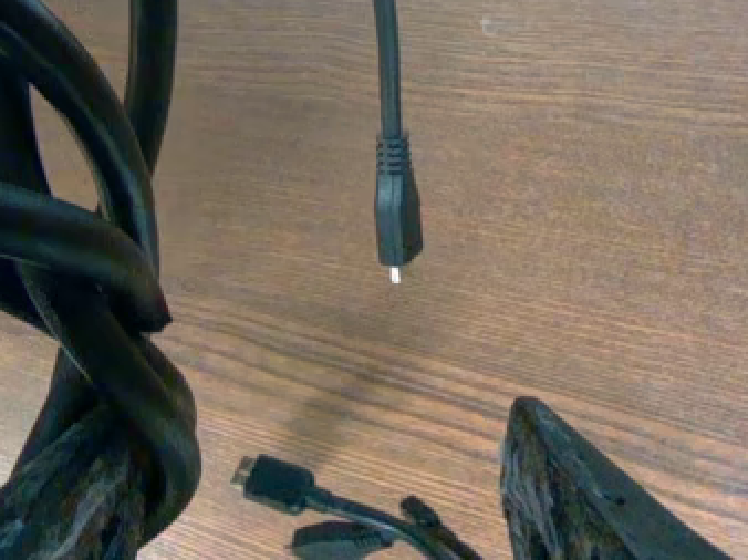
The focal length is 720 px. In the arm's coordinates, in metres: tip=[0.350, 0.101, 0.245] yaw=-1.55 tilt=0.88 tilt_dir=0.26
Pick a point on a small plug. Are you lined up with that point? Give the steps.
Small plug: pixel (337, 541)
Going straight down, the gripper lands at: (492, 480)
Error right in the picture ≈ -0.067 m
Error up in the picture ≈ -0.026 m
Picture right, in the arm's axes = (cos(yaw), sin(yaw)) = (cos(-1.55), sin(-1.55)) = (0.021, -1.000)
Picture up, in the arm's axes = (-sin(yaw), cos(yaw)) = (1.000, 0.021)
Move = error right × picture right + error up × picture up = -0.067 × (0.021, -1.000) + (-0.026) × (1.000, 0.021) = (-0.027, 0.066) m
Target = tip + move = (0.350, 0.101) + (-0.027, 0.066) = (0.323, 0.167) m
Length of the move = √((-0.027)² + 0.066²) = 0.071 m
Lined up (within 0.02 m)? 0.071 ≥ 0.02, so no
